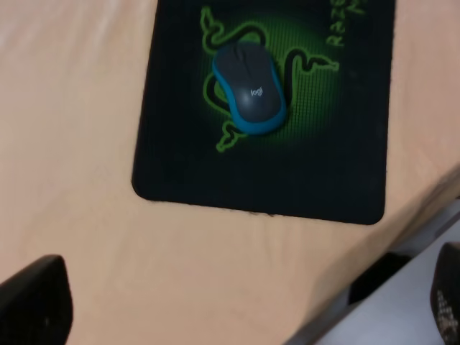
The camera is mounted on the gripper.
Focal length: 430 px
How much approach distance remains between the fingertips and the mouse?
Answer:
About 311 mm.
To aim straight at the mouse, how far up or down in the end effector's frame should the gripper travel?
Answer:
Up by 8 mm.
